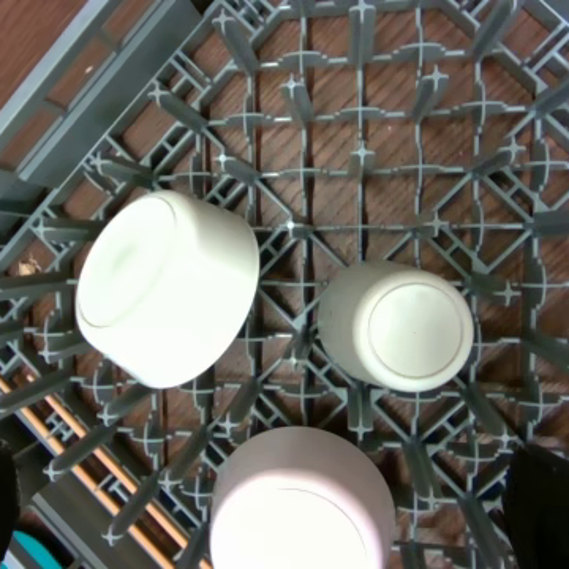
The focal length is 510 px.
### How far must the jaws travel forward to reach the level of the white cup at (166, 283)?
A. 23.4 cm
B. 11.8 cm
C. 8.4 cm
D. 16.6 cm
D.

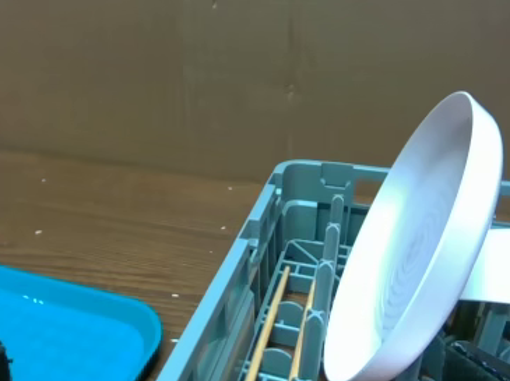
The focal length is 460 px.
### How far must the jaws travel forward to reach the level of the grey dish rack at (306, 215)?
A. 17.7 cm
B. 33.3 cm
B.

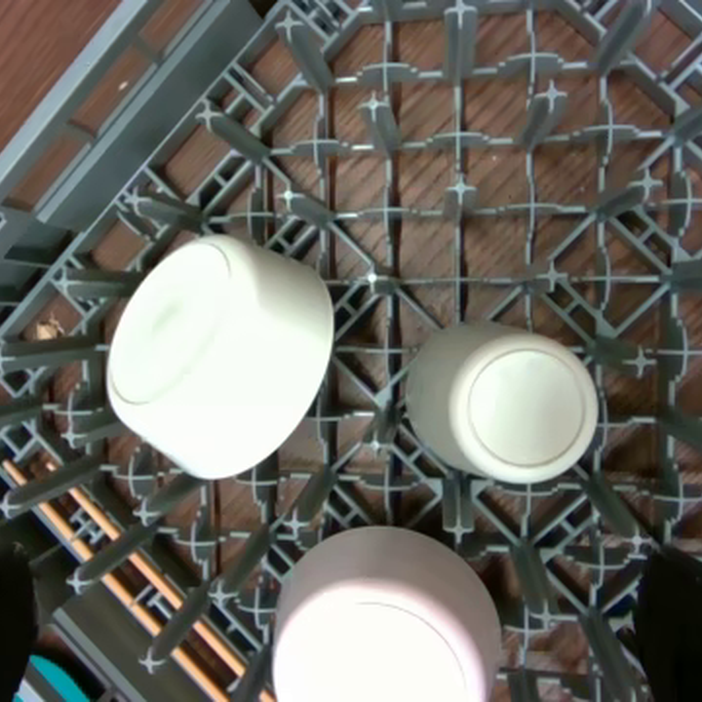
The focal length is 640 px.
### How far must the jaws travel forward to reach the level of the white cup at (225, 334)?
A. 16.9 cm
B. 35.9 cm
A.

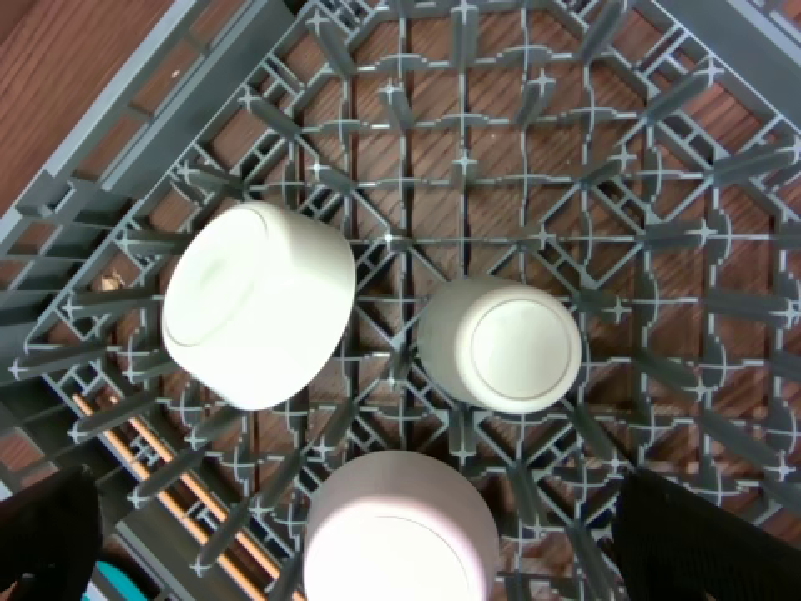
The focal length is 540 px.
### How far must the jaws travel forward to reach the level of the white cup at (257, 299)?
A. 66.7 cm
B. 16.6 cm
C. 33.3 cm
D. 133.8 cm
B.

